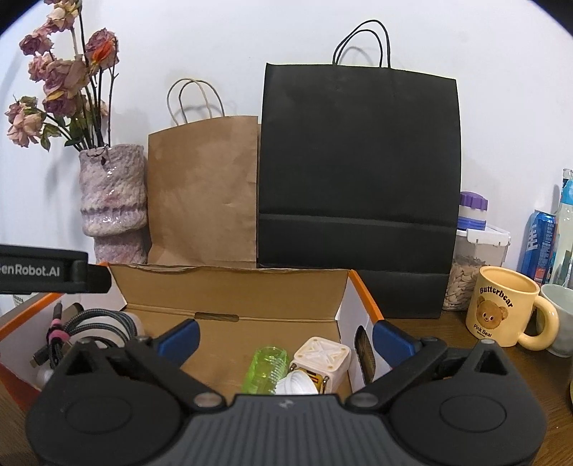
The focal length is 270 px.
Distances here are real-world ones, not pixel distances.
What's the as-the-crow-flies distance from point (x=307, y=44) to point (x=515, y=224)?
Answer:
They're about 49.8 centimetres apart.
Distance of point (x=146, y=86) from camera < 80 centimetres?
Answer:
yes
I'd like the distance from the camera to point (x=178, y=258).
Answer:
40.0 centimetres from the camera.
